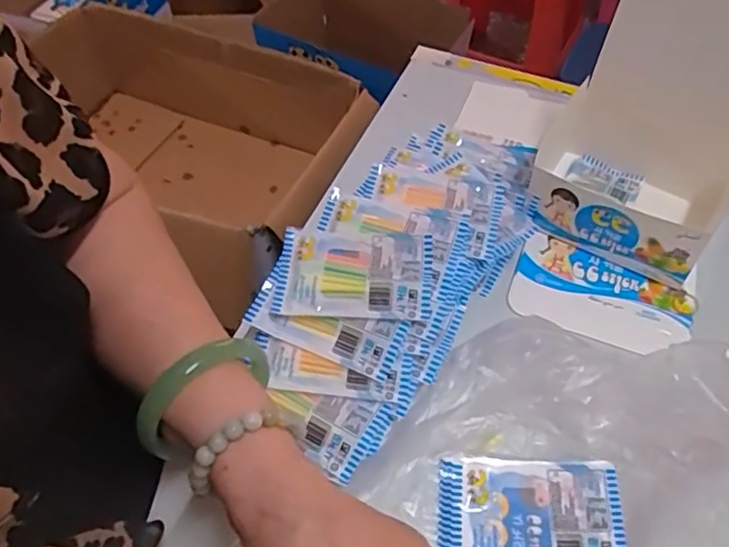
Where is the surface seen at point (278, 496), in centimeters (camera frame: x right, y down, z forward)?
(-3.7, 9.8, 27.1)

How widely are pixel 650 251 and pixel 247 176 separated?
23.36 inches

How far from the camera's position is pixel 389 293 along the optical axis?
402 mm

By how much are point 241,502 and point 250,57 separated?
72.2cm

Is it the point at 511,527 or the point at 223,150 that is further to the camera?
the point at 223,150

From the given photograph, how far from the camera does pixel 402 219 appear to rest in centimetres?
44.1

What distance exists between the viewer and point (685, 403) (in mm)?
360

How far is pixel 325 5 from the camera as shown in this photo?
1.228 m

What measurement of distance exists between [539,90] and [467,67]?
0.085 metres

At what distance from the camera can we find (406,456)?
401 millimetres

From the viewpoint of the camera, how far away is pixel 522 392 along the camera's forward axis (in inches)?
15.75

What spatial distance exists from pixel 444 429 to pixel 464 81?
424 mm

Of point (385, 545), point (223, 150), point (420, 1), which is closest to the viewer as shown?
point (385, 545)

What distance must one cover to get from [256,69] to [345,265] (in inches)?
21.85

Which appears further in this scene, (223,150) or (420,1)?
(420,1)

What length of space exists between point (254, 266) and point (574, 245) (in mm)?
353

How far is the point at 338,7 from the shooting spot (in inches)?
47.75

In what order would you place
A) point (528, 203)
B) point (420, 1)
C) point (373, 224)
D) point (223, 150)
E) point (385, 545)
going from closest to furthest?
point (385, 545)
point (373, 224)
point (528, 203)
point (223, 150)
point (420, 1)

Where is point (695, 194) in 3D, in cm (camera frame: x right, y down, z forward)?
(29.2, -7.0, 52.6)

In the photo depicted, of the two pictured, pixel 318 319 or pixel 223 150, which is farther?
pixel 223 150

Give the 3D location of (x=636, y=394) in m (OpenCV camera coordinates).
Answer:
(0.175, 0.078, 0.382)

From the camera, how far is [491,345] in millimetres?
426

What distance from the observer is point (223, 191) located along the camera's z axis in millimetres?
899
